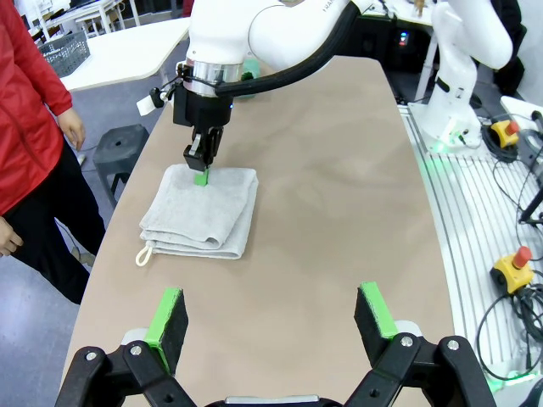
Operator: How far into the scene is the cream towel @ (x=204, y=213), counting from the camera in cm? Number only.
Robot: 51.2
Operator: I need to know: is point (x=356, y=75) nearer the camera than point (x=400, y=58) is?
Robot: yes
Operator: what depth is point (x=384, y=215) at
I need it in cm. Number only.
Robot: 51.6
Operator: Can you tell how far point (x=363, y=136) is from the camera in cm? Number only.
Robot: 64.3
Operator: please estimate depth for point (x=237, y=103)
I need it in cm. Number only.
Robot: 73.5
Operator: Relative to the camera, is point (x=394, y=202) farther off than point (x=316, y=292)?
Robot: yes
Operator: how far apart point (x=316, y=292) and the cream towel @ (x=204, y=213)
I need it in cm. Number only.
Robot: 22.6
